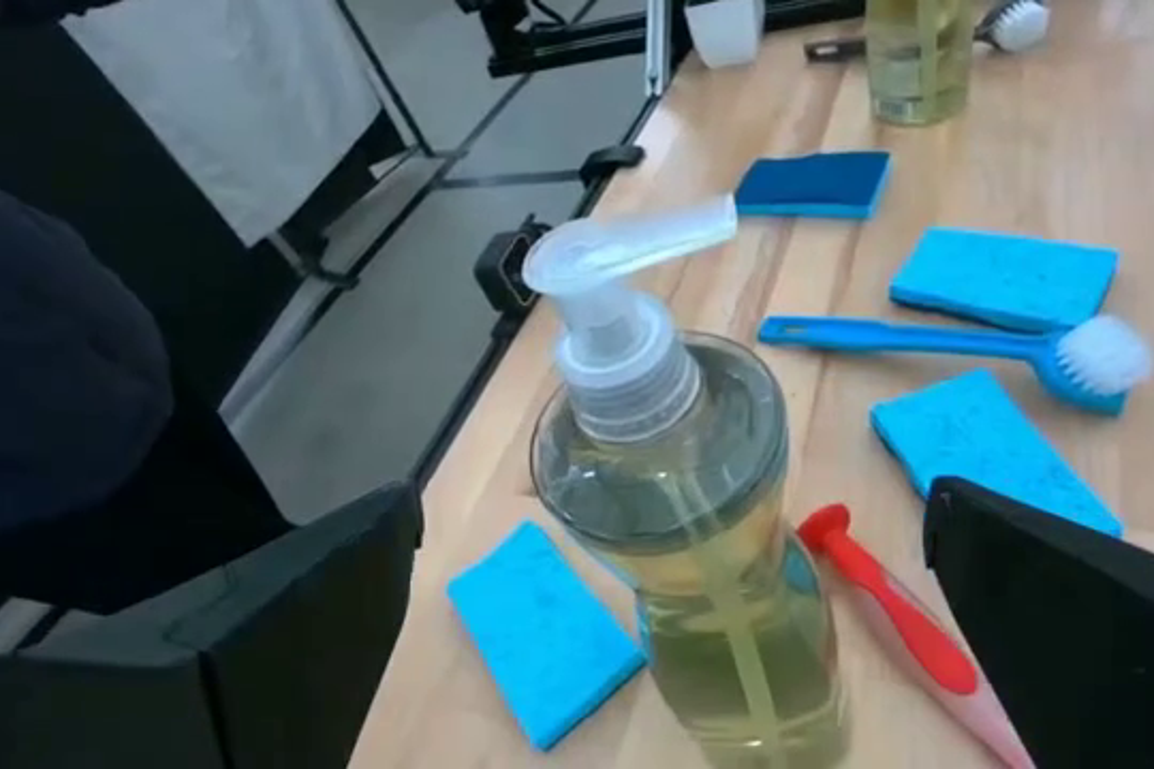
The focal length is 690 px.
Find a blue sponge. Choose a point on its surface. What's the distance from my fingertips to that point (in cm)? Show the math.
Where the fingertips would meet: pixel (667, 504), depth ≈ 10.9 cm
Blue sponge: pixel (558, 650), depth ≈ 33.0 cm
Forward = object depth − fingertip depth = 33.0 − 10.9 = 22.1 cm
Right of the fingertips ≈ -3.1 cm
Down from the fingertips ≈ 10.8 cm
Distance = √(forward² + right² + down²) = √(22.1² + (-3.1)² + 10.8²) = 24.8 cm
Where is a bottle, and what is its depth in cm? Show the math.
Location: (663, 428)
Opposite edges: (565, 523), (782, 476)
Apparent size = √((782 − 565)² + (523 − 476)²) = 222 px
Actual size ≈ 5.0 cm
Distance = focal length × actual size / apparent size = 690 × 5.0 / 222 = 15.5 cm
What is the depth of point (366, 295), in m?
2.283
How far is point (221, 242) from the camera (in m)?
2.095
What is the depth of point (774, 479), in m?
0.157
